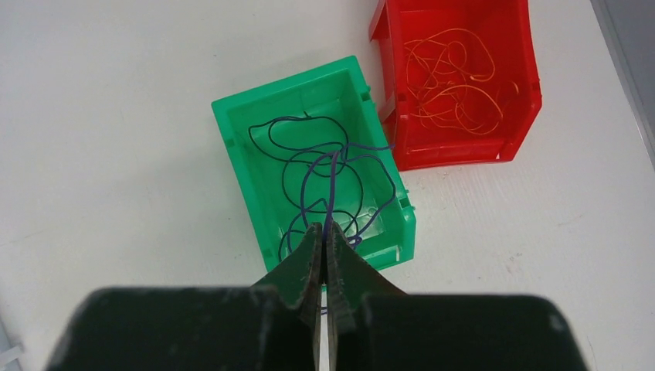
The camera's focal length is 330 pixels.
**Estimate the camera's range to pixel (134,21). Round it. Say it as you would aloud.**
Thirty-three centimetres.

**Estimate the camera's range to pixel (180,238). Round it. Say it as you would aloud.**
Thirty-three centimetres.

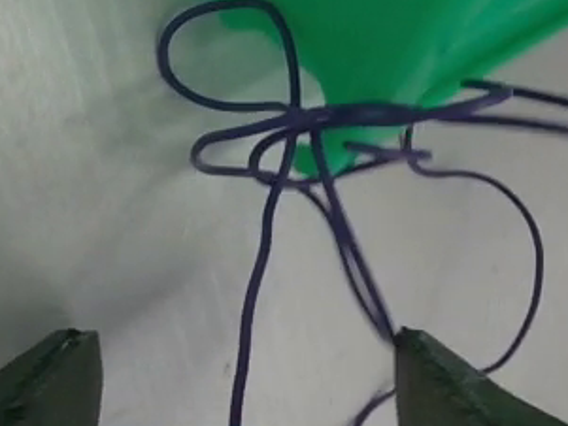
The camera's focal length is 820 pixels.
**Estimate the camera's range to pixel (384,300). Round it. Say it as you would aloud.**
Twenty centimetres.

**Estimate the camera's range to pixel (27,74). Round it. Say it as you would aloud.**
Thirteen centimetres.

